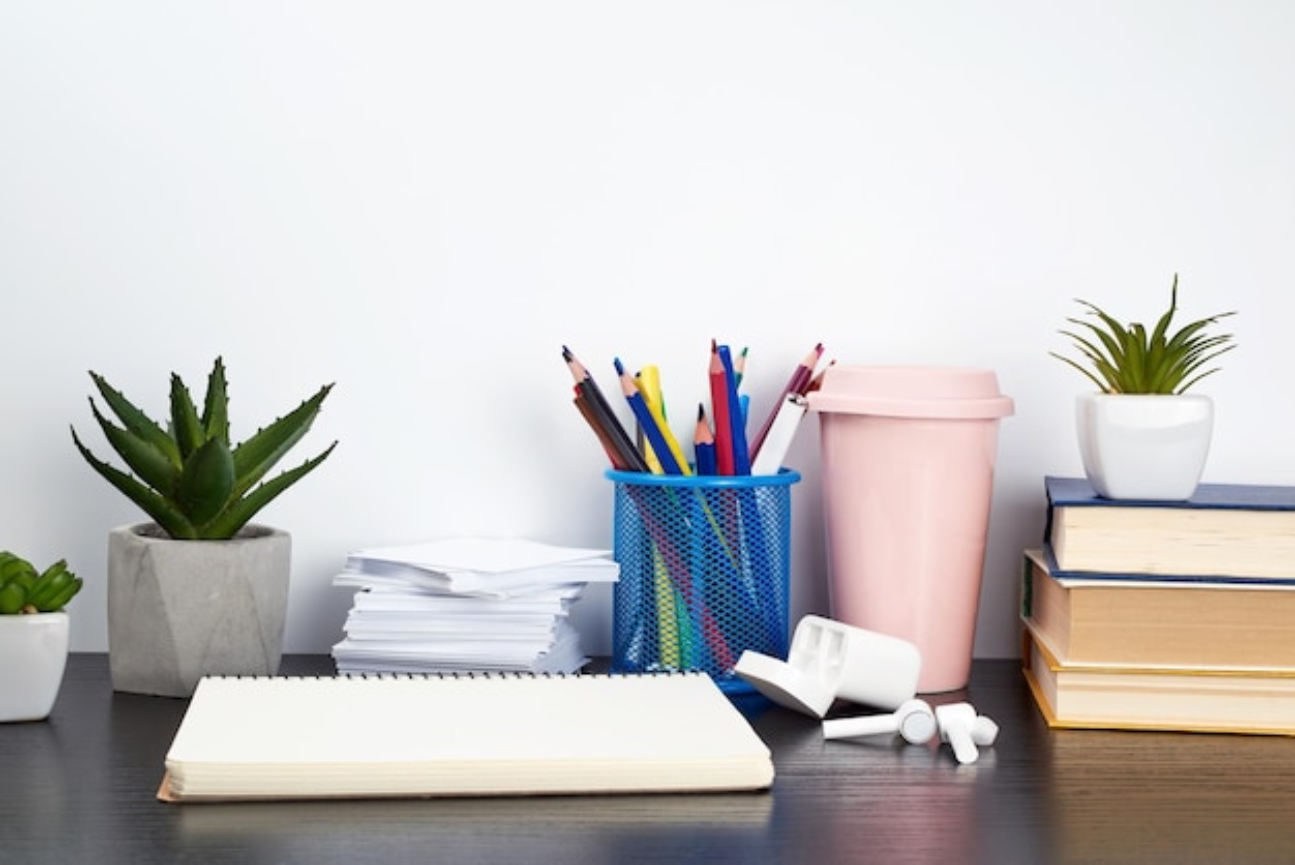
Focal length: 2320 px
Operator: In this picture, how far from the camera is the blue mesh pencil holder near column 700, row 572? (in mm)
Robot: 1053 mm
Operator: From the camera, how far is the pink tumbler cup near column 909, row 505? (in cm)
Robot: 106.5 cm
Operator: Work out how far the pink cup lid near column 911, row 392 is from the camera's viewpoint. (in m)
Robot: 1.063 m
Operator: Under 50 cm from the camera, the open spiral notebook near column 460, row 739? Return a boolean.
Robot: false
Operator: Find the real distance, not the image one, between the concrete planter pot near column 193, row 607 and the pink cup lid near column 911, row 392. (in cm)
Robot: 33.7 cm
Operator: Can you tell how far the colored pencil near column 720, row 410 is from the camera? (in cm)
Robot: 105.8 cm
